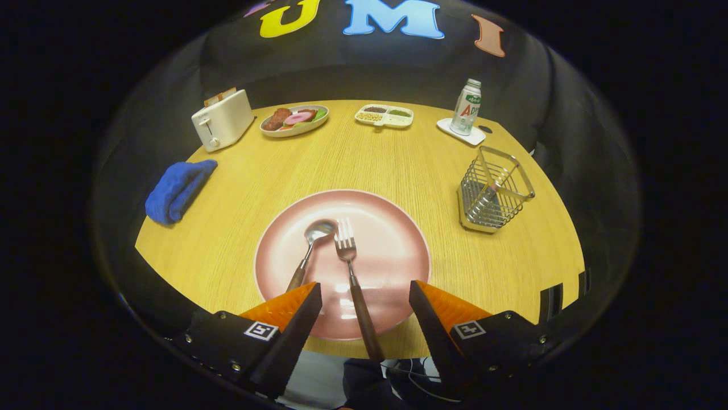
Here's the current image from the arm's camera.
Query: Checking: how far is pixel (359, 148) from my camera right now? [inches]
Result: About 14.3 inches.
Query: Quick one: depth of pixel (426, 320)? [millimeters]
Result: About 92 millimeters.
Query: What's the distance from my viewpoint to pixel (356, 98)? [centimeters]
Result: About 59.3 centimeters.
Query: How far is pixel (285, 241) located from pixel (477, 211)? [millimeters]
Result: About 255 millimeters.
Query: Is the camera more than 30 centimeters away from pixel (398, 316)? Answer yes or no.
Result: No.
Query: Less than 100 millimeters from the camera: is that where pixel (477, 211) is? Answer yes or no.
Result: No.
